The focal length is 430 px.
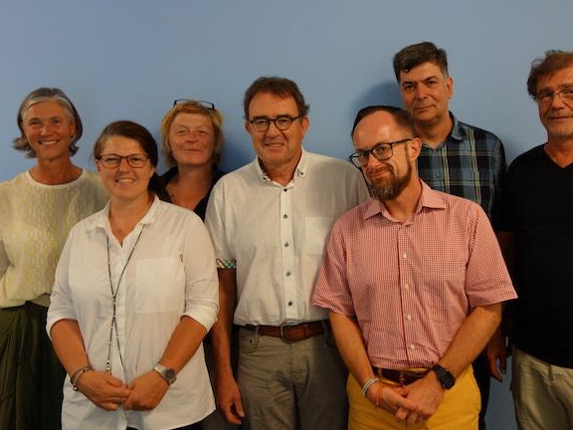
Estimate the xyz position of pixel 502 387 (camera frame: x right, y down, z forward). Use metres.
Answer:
(1.12, 0.89, 2.13)

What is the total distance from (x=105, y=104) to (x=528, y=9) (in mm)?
2335

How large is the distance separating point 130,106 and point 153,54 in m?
0.32

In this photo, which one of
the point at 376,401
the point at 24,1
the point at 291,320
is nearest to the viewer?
the point at 376,401

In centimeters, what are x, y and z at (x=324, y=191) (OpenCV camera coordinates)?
(16, -10, 180)

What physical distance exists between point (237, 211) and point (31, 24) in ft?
6.23

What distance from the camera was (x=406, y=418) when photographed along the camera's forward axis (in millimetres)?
1380

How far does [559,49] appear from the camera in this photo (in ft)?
6.70

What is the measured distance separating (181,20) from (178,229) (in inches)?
54.0

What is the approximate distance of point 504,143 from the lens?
2.11 metres

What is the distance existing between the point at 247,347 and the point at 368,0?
1799 mm

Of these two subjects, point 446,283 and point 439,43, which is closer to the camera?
point 446,283

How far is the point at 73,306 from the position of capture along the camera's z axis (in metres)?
1.69

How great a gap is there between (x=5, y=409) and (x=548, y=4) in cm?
323

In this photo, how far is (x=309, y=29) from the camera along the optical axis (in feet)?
7.40

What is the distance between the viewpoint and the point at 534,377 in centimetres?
162

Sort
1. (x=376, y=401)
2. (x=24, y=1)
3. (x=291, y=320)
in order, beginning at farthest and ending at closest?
(x=24, y=1) > (x=291, y=320) > (x=376, y=401)

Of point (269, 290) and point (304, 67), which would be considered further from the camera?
point (304, 67)

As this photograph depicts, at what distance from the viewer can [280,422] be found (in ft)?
5.86

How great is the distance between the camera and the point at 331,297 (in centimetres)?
158

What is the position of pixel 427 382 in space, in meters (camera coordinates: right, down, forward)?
(0.46, 0.55, 1.36)

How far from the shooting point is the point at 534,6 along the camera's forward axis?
2.05m

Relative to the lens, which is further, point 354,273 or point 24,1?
point 24,1
